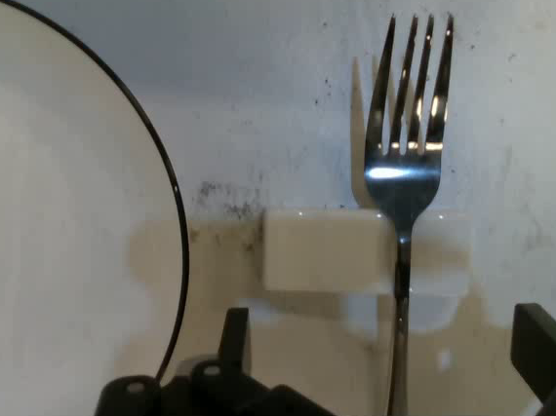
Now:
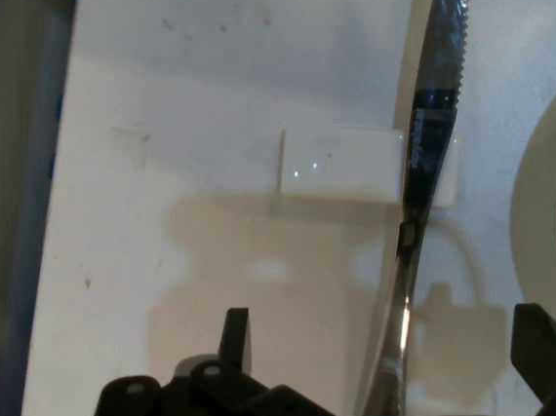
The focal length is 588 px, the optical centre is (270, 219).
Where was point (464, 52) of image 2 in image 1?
out of view
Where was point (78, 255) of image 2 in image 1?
out of view
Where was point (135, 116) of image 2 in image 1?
out of view
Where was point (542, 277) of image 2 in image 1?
out of view
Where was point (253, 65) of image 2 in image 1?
out of view
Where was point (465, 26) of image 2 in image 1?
out of view
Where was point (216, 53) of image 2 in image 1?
out of view
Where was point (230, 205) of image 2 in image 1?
out of view
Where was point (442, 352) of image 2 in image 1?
out of view
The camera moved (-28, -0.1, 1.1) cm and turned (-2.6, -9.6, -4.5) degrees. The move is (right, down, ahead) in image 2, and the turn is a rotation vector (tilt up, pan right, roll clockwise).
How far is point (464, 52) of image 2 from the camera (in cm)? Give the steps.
In image 1: out of view, so can't triangulate
Estimated depth ≈ 25.5 cm
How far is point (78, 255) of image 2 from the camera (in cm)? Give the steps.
In image 1: out of view, so can't triangulate
Estimated depth ≈ 29.6 cm
